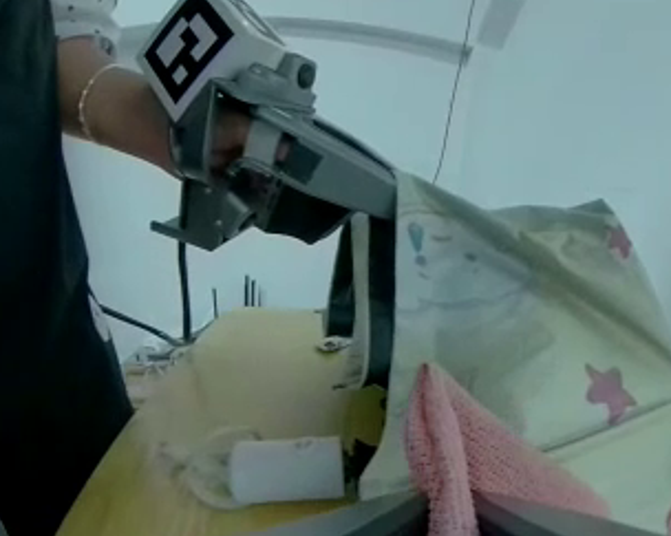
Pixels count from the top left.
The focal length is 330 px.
For the point at column 332, row 481 versus the point at column 550, row 98, closer to the camera is the point at column 332, row 481.
For the point at column 204, row 457 versus the point at column 464, row 89, closer to the camera is the point at column 204, row 457.
For the point at column 632, row 98 versus the point at column 387, row 93, closer to the camera is the point at column 632, row 98.
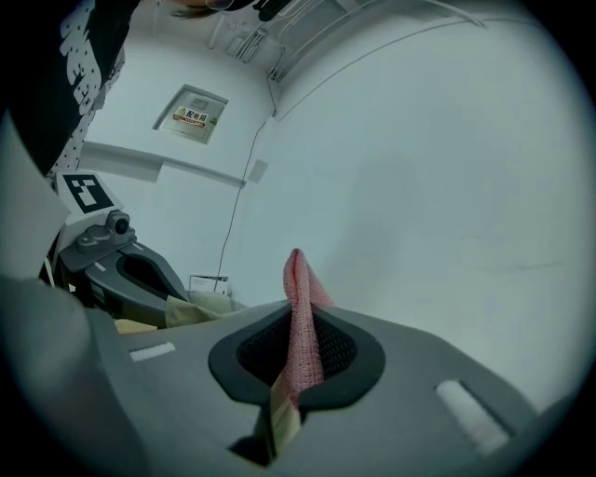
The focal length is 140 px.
For the point at column 358, row 305 versus the point at column 299, row 246, closer to the camera is the point at column 358, row 305.
For the point at column 413, row 257 versus the point at column 301, row 146, closer to the camera is the point at column 413, row 257.
For the point at column 336, row 207 versus the point at column 376, row 286, closer to the camera is the point at column 376, row 286.
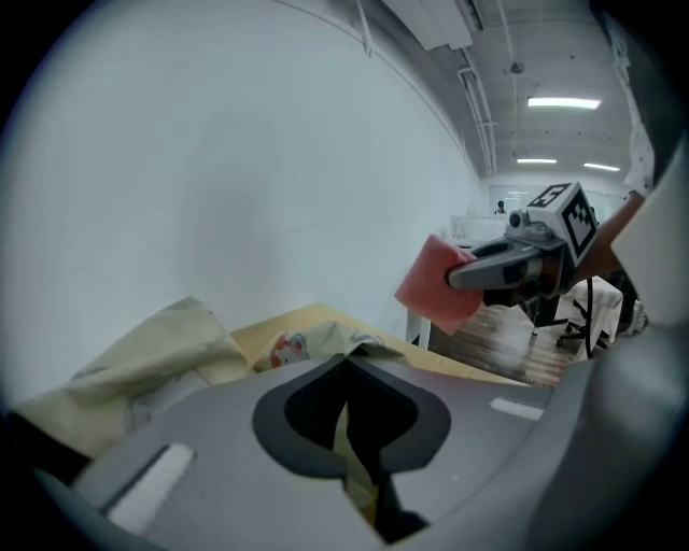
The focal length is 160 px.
For the point at column 352, row 135 versus the cloth @ column 437, row 285, closer to the camera is the cloth @ column 437, row 285.
For the point at column 484, row 195 versus the point at column 359, row 215, closer to the camera is the point at column 359, row 215.
For the point at column 486, row 175 versus the point at column 223, row 301, closer to the camera is the point at column 223, row 301.
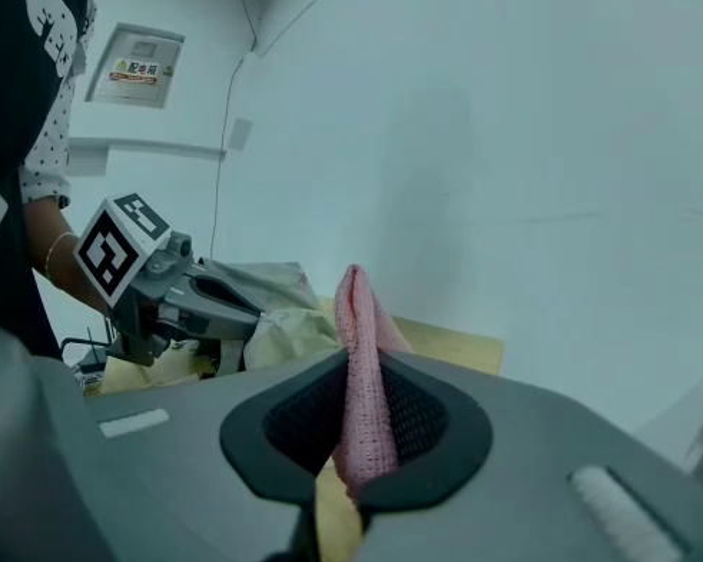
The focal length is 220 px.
For the point at column 450, row 112 versus the point at column 175, row 165, closer to the camera is the point at column 450, row 112.
For the point at column 248, row 105 versus the point at column 375, row 180, closer to the camera is the point at column 375, row 180.
For the point at column 332, row 122 versus the point at column 214, row 163, closer to the camera is the point at column 332, row 122.
